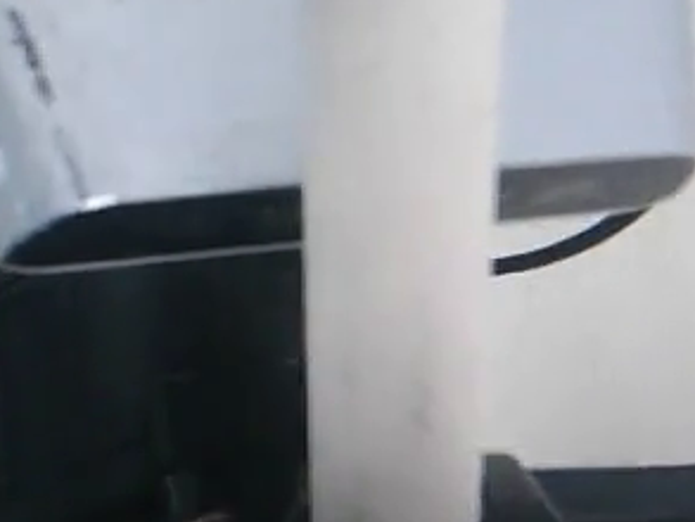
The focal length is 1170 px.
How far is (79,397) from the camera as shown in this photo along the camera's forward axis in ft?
0.526

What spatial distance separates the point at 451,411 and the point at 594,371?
0.386 metres

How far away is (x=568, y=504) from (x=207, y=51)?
0.259 ft

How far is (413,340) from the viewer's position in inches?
3.38

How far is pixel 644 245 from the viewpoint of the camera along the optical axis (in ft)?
1.603

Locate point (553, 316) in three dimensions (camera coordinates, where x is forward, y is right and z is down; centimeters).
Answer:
(48.6, 8.6, 2.3)

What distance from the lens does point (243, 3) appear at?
0.105 m

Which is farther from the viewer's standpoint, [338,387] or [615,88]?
[615,88]

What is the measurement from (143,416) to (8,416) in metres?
0.022

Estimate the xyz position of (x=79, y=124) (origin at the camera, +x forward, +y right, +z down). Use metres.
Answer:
(0.099, -0.023, -0.011)

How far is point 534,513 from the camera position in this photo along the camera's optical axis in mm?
102

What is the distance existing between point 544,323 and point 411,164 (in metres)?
0.414

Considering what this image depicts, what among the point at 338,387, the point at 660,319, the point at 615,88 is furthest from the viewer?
the point at 660,319

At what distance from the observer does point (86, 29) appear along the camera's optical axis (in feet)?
0.329

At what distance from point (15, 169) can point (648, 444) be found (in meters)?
0.371

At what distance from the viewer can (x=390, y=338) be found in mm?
86

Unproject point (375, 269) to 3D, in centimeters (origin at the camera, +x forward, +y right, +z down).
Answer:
(8.4, 0.2, 0.1)

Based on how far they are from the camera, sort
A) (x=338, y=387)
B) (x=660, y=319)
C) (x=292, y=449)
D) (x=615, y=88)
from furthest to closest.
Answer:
(x=660, y=319)
(x=292, y=449)
(x=615, y=88)
(x=338, y=387)

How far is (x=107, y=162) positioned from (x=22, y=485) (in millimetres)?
77

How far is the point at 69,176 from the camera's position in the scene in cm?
9.8

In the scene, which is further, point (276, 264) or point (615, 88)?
point (276, 264)

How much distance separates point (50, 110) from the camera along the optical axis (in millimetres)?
98
